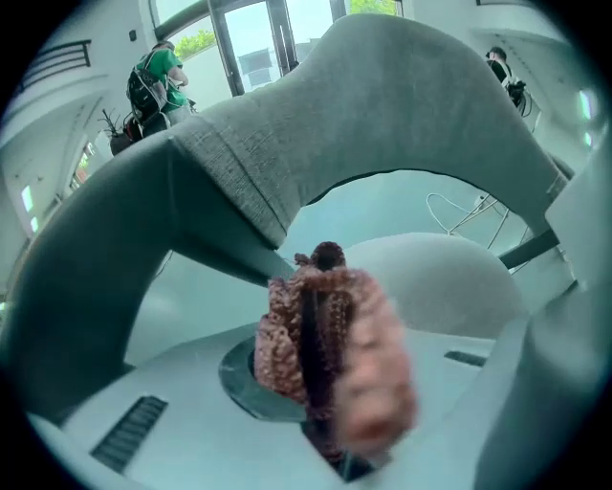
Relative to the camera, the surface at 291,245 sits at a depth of 0.81 metres.
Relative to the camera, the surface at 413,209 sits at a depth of 0.83 metres.
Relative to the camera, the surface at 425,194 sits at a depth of 0.91 metres.
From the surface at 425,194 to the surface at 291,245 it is 1.08 metres.
